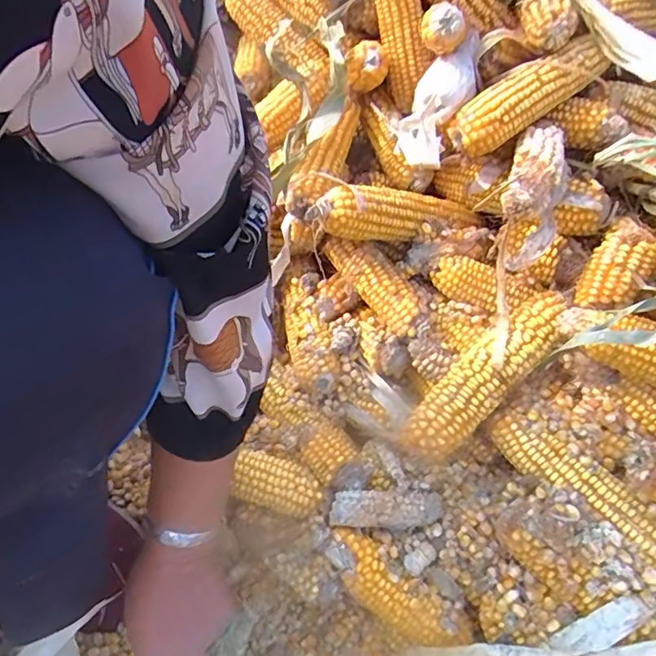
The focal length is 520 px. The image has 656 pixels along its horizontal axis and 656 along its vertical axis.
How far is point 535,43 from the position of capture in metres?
0.45

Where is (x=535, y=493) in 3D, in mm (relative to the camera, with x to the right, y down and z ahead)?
(165, 131, 411)

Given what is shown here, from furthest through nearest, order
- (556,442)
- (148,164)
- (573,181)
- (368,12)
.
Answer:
(368,12) → (573,181) → (556,442) → (148,164)

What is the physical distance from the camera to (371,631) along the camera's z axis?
0.48m

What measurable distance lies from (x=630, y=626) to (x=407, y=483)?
7.49 inches

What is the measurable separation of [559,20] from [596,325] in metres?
0.25

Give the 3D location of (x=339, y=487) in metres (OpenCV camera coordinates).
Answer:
(0.011, 0.148, 0.481)

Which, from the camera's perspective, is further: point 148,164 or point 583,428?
point 583,428

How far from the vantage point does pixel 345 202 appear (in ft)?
1.52

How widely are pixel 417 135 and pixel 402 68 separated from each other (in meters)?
0.13

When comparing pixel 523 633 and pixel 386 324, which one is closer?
pixel 523 633

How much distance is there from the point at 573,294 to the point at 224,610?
39.0 cm

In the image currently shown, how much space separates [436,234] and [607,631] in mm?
345

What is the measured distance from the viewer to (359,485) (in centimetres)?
47.8

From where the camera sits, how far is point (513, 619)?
15.57 inches

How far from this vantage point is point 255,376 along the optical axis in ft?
1.10

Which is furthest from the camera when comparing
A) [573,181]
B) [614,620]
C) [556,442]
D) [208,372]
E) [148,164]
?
[573,181]

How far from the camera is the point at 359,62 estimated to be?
50.3cm

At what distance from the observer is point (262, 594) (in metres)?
0.50

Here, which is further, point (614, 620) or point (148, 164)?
point (614, 620)

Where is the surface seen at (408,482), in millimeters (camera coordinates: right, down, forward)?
(75, 142, 477)

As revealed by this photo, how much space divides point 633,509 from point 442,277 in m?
0.24

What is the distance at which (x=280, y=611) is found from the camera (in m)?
0.49
